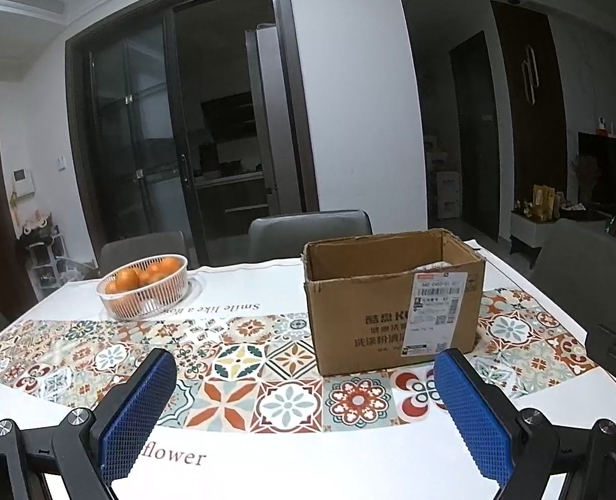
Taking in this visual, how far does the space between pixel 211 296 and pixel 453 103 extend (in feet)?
12.434

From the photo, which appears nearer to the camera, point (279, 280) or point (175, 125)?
point (279, 280)

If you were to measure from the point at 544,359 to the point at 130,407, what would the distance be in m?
0.503

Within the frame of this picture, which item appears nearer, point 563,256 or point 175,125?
point 563,256

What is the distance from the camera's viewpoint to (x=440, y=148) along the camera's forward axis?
362.3cm

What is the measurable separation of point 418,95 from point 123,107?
5.806 feet

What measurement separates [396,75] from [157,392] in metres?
1.706

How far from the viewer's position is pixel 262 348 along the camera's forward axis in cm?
50.1

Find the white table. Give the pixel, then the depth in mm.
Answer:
(309,491), 246 mm

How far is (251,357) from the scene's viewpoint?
0.479 metres

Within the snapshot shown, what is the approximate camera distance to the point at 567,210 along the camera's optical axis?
1939 millimetres

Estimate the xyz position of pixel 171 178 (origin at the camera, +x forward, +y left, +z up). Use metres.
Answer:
(1.764, 0.837, 0.444)

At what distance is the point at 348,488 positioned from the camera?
245mm

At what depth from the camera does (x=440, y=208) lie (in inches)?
140.50

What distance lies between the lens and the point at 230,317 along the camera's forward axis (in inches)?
24.09

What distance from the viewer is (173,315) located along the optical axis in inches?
25.27

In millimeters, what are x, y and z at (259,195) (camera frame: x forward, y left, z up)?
(3518, 554, 630)
